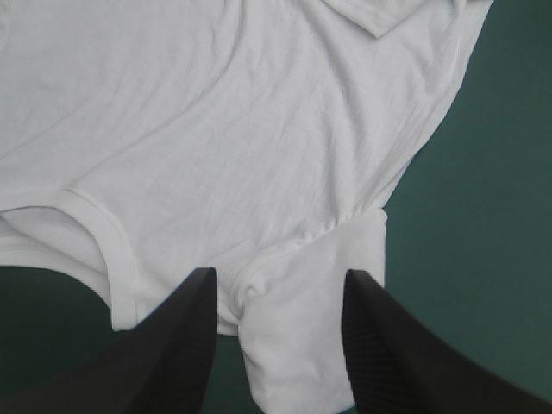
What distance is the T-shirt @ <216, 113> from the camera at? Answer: From the viewpoint of this photo, the T-shirt @ <216, 113> is 387 mm away.
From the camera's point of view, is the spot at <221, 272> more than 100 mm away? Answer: yes
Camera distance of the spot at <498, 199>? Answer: From where the picture was taken, the spot at <498, 199> is about 344 mm away.
